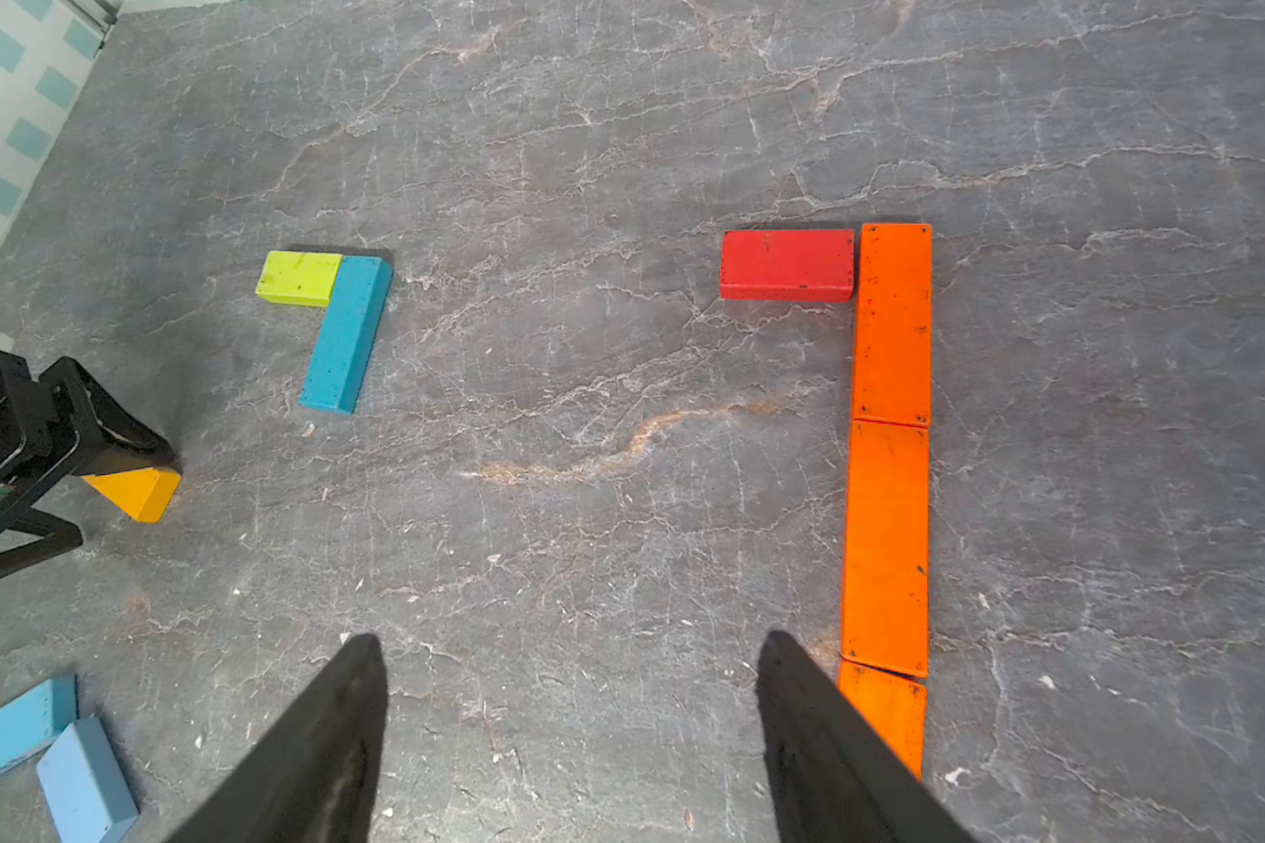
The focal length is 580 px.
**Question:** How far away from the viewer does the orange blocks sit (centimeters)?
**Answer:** ~25.8 cm

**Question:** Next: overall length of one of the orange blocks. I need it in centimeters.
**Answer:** ~8.8 cm

